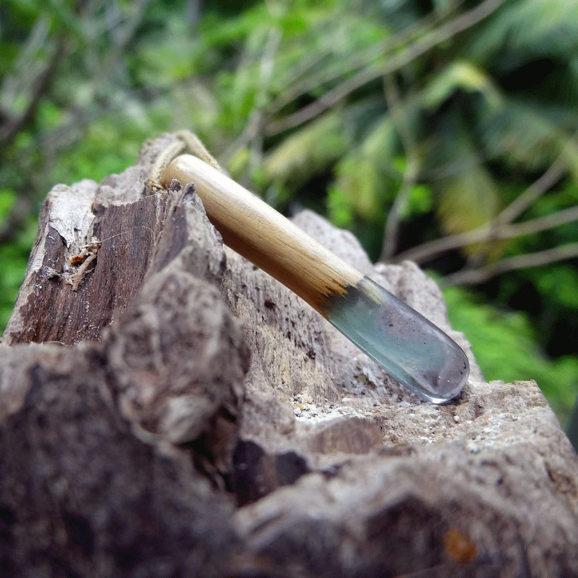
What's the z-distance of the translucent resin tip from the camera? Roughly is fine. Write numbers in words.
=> four inches
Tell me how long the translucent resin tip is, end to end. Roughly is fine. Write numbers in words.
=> one inch
